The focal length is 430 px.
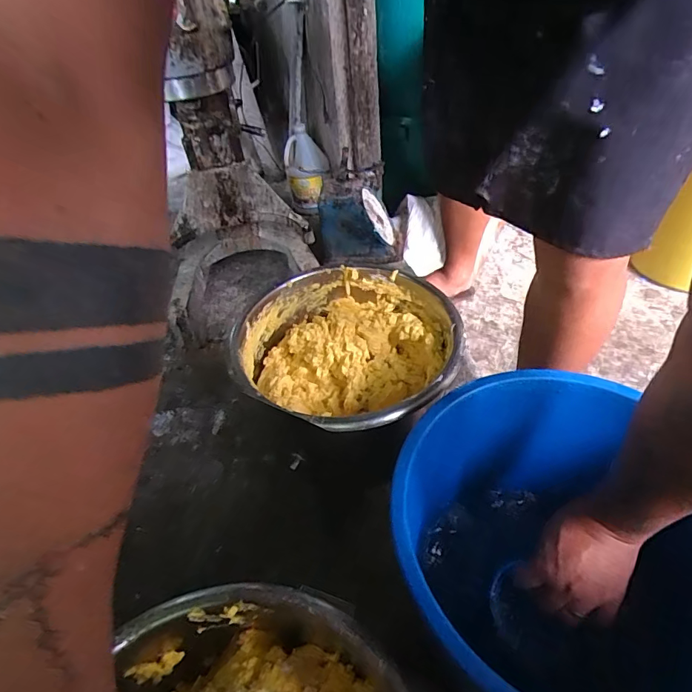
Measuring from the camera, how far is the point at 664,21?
1.165 ft

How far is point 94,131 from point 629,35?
438 mm

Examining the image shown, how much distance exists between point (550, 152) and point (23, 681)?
53.0 cm

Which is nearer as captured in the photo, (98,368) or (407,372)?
(98,368)

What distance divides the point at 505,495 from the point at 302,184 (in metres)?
1.191

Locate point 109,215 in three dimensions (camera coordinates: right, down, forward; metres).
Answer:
(-0.086, -0.047, 0.156)

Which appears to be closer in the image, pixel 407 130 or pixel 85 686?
pixel 85 686

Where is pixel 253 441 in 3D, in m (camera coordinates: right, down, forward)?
(-0.187, 0.193, 0.870)

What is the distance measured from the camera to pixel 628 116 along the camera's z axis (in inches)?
15.25

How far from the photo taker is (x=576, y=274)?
0.485 meters

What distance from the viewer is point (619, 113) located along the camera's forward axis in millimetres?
389

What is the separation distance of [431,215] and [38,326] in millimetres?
1406

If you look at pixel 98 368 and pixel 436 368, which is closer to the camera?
pixel 98 368

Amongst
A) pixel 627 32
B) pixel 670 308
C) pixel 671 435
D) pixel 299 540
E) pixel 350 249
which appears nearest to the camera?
pixel 671 435

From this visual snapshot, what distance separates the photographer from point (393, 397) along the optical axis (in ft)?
2.184

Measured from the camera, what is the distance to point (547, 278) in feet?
1.773

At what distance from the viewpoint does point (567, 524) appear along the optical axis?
1.500ft

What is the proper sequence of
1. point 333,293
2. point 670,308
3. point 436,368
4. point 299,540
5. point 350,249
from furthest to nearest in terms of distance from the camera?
point 670,308
point 350,249
point 333,293
point 299,540
point 436,368

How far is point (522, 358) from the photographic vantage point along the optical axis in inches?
26.88

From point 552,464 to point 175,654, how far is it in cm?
50.7

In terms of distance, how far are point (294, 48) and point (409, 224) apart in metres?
0.682

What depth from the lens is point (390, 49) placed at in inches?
49.75

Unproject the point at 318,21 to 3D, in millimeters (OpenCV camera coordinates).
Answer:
(-74, -886, 1173)
